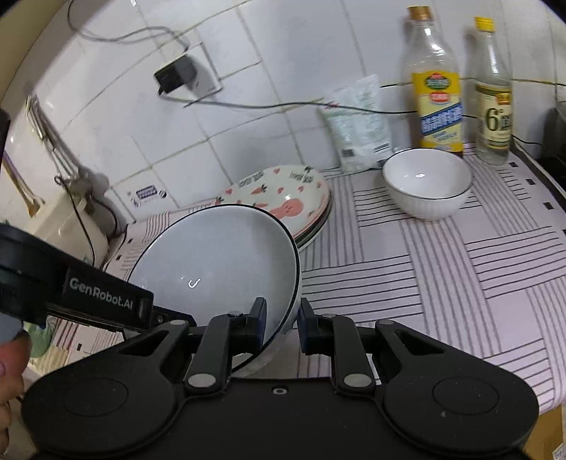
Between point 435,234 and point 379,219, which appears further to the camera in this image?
point 379,219

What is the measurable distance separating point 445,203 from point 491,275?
0.10m

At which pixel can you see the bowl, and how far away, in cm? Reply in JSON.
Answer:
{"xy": [219, 269], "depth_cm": 18.1}

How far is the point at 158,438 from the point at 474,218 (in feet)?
1.22

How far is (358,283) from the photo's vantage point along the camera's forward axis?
27.8 centimetres

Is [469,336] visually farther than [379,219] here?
No

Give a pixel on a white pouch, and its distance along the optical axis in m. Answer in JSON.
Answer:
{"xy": [359, 124], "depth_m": 0.357}

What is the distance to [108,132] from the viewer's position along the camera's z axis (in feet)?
1.44

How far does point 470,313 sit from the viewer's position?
201mm

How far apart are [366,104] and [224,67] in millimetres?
234

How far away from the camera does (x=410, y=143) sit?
0.41 m

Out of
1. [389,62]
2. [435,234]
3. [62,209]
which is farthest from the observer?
[62,209]

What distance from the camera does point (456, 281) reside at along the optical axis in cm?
23.0

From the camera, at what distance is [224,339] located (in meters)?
0.08

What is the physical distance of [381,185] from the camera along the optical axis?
1.245ft

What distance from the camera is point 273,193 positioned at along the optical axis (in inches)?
16.63

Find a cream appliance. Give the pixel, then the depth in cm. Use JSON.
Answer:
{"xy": [60, 219], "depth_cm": 42.7}

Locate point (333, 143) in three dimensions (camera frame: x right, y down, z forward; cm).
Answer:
(9.5, -18.1, 43.8)

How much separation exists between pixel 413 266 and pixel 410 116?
0.28 m

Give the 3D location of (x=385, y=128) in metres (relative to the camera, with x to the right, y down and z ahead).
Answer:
(0.165, -0.182, 0.358)
